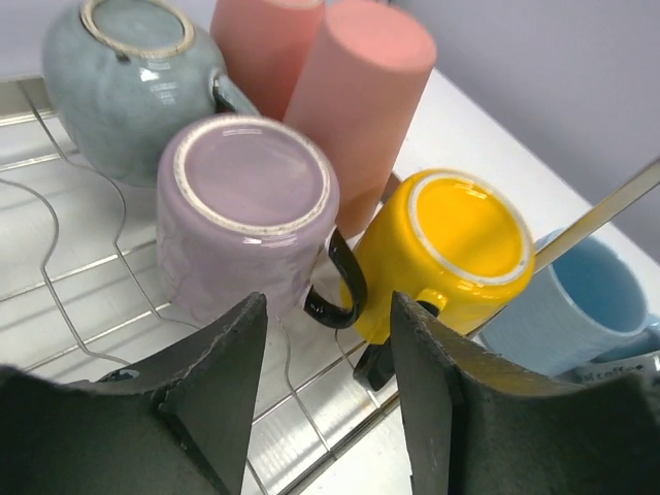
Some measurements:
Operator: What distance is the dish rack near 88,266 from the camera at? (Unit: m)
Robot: Around 0.27 m.
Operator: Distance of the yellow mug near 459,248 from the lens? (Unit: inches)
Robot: Around 8 in.
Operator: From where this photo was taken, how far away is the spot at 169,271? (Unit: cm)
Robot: Around 20 cm.
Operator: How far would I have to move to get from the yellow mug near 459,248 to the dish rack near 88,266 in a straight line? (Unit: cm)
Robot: Around 24 cm.
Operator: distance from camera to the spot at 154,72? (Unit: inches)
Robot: Around 8 in.
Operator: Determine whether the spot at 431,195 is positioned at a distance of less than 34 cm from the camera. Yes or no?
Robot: Yes.
